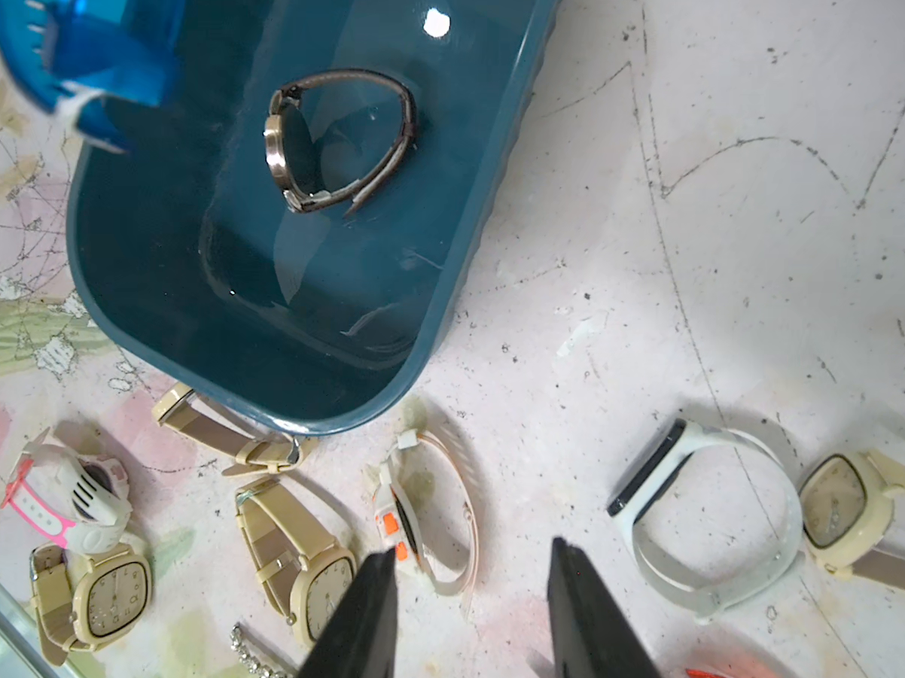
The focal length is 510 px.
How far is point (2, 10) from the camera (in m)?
0.12
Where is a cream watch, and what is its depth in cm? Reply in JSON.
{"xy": [91, 590], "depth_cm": 24.4}
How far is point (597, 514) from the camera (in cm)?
21.6
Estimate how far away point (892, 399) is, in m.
0.19
